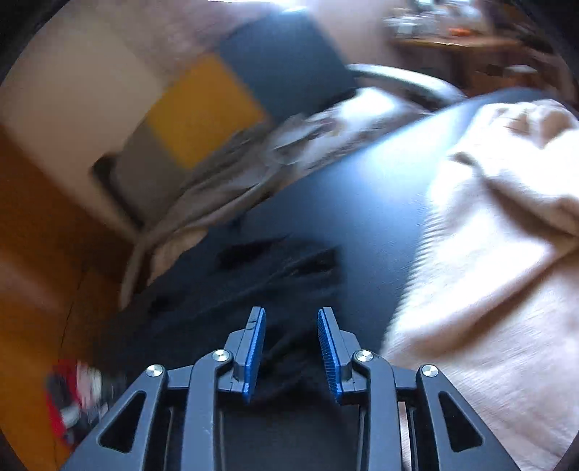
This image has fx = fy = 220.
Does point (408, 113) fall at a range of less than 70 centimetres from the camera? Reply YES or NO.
YES.
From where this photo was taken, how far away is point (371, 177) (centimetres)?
Approximately 25.5 centimetres.
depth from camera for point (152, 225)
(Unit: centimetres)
Depth: 77.2 centimetres.
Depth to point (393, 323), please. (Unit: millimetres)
Maybe 155 millimetres.
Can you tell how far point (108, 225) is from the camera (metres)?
Somewhere near 1.163 metres.
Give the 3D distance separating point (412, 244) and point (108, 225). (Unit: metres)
About 1.707 metres, straight-line.
